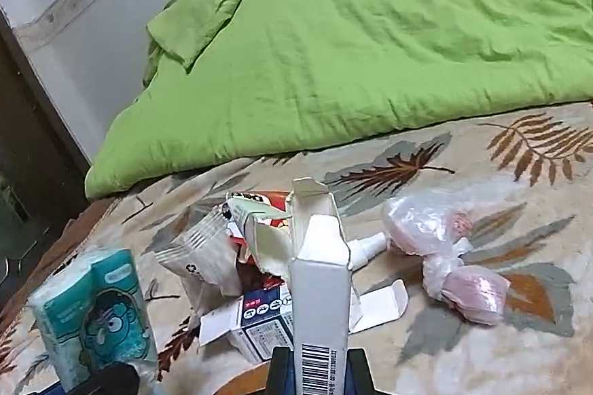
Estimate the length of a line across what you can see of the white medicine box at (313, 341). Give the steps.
Real span ≈ 1.3 cm
Endpoints: (293, 342), (347, 340)
Span in pixels = sqrt((347 - 293)^2 + (342 - 340)^2) = 54 px
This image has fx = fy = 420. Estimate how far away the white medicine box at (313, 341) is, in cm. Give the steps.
Distance = focal length * real span / span in pixels = 420 * 1.3 / 54 = 10.1 cm
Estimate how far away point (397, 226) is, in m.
0.26
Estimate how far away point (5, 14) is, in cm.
85.3
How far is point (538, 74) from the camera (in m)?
0.41
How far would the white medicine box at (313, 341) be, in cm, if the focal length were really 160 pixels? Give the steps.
Distance = focal length * real span / span in pixels = 160 * 1.3 / 54 = 3.9 cm
